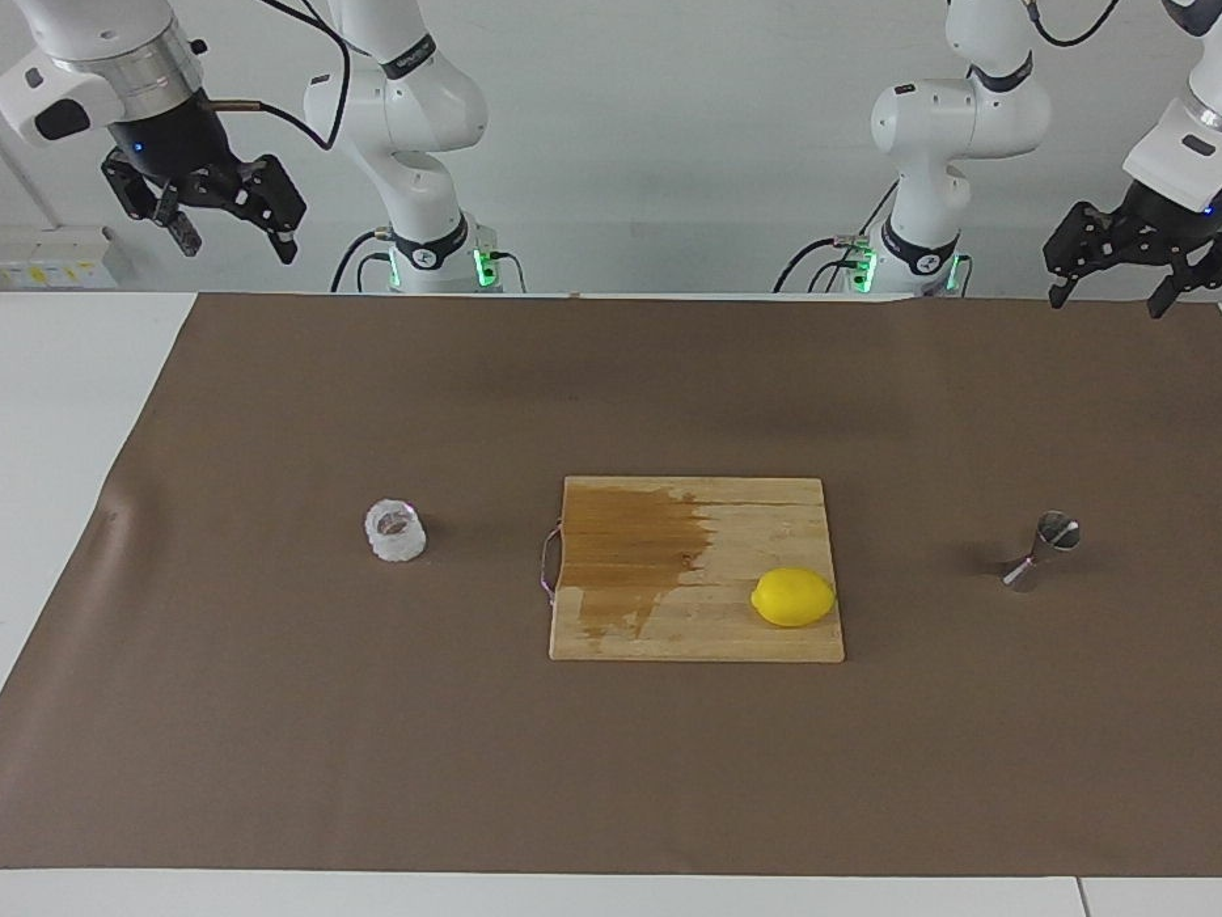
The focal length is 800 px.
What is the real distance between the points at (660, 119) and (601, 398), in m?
0.846
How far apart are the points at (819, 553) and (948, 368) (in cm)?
38.3
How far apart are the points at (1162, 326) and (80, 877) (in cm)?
151.2
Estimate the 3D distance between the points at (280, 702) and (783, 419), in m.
0.702
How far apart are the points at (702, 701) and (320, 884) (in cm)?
41.3
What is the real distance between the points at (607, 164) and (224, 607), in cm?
123.0
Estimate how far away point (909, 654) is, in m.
0.913
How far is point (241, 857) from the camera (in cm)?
78.1
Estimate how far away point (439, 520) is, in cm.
100.7
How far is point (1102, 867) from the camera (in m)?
0.784
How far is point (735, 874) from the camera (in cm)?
77.9
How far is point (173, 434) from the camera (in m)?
1.079
